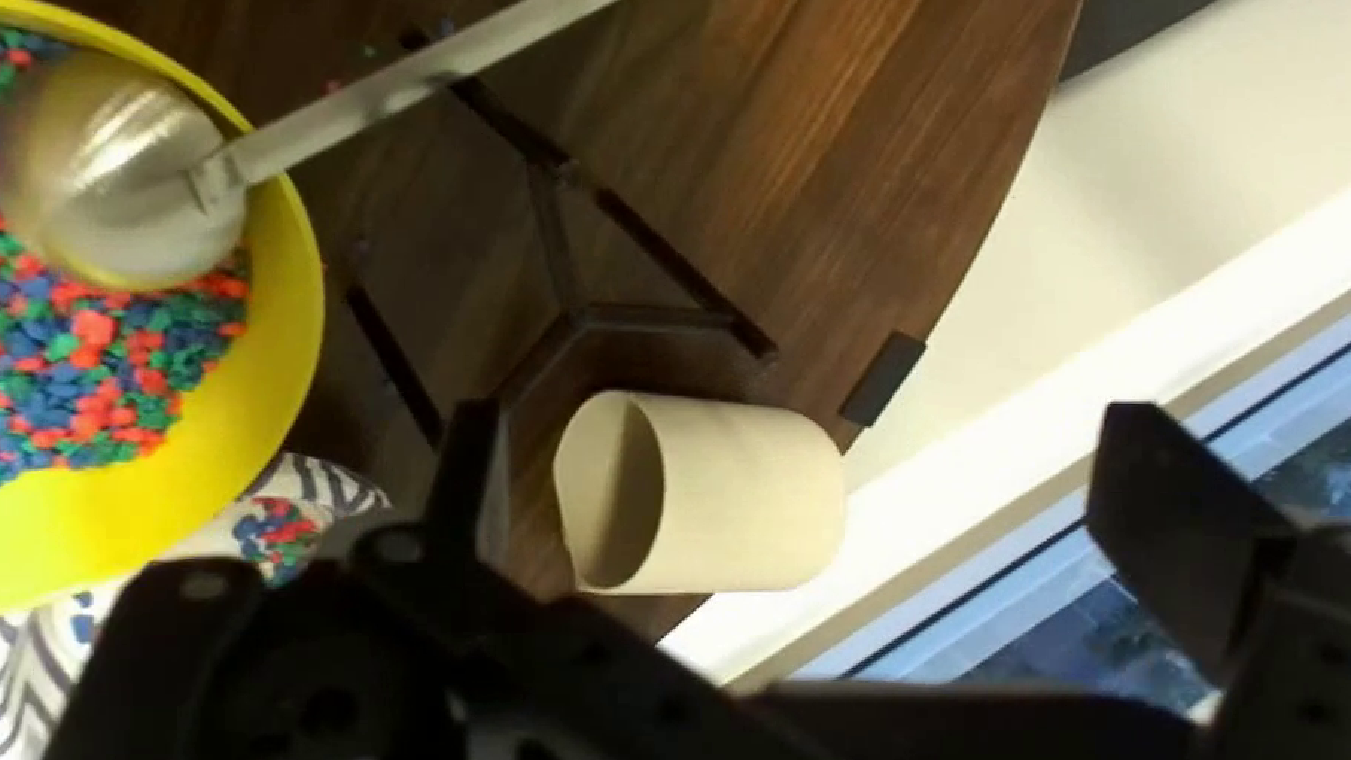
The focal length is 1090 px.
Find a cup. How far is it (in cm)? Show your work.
Location: (697, 482)
Edge pixels: (557, 492), (843, 492)
Size in pixels = 843 - 557 = 286 px
True size: about 11.8 cm
Depth = focal length * true size / size in pixels = 1090 * 11.8 / 286 = 45.0 cm
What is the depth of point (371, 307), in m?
0.377
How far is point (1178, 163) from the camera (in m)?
1.087
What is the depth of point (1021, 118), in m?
0.484
